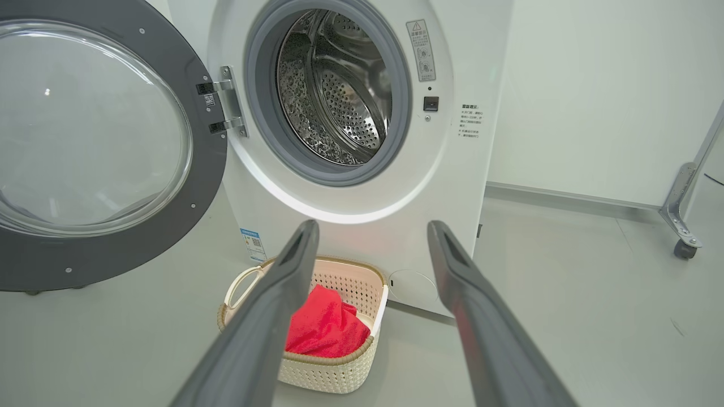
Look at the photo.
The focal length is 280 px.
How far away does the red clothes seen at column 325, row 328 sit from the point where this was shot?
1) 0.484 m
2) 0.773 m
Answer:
1
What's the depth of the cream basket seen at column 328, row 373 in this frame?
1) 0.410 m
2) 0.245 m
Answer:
1
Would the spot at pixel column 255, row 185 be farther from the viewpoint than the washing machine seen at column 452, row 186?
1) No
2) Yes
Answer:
2
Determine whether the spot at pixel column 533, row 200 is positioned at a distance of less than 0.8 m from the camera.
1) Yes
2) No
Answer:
2
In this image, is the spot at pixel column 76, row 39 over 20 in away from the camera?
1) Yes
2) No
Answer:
2
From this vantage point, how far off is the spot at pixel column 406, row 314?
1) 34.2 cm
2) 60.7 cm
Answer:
2
